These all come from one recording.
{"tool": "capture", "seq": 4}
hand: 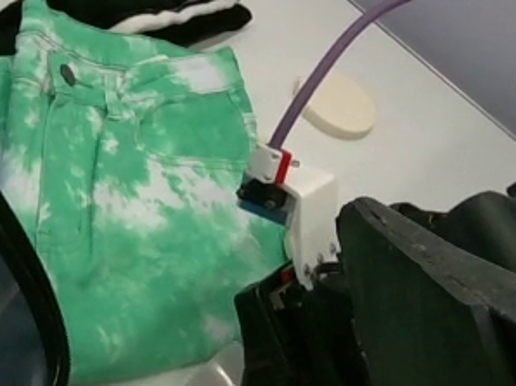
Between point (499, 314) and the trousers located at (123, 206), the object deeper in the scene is the trousers located at (123, 206).
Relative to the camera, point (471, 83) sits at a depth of 88.4 centimeters.
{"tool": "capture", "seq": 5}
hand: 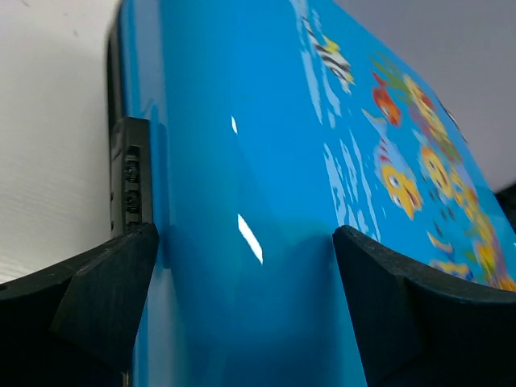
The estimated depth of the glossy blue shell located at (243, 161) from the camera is 13.5 centimeters.
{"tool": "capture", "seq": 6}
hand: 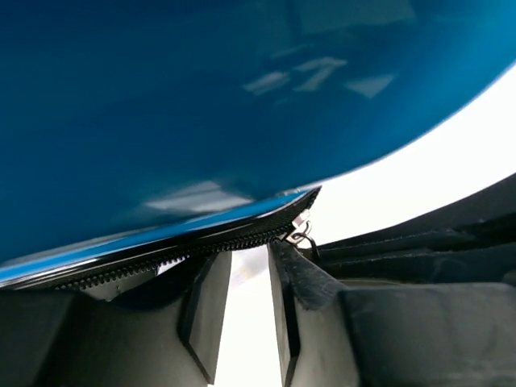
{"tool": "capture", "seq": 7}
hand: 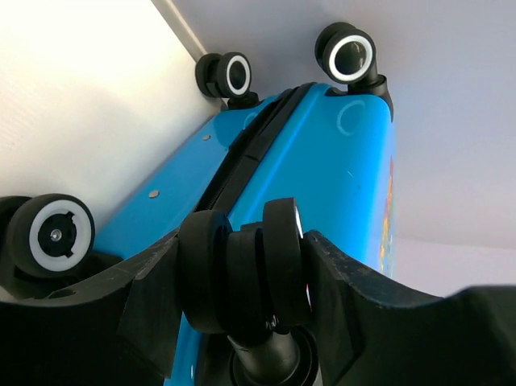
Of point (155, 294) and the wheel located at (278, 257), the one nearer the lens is point (155, 294).
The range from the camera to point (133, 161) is 29.8 centimeters.
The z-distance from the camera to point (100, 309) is 6.3 centimeters.
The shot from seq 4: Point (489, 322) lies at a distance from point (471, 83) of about 85.1 centimeters.
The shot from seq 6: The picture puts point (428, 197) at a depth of 28.8 centimeters.
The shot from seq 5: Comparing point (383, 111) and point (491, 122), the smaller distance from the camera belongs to point (383, 111).
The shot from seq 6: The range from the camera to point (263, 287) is 24.1 centimeters.
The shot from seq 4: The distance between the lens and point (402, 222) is 12.5 centimeters.
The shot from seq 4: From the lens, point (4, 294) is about 34.5 centimeters away.
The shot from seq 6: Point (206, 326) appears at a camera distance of 9.5 centimeters.
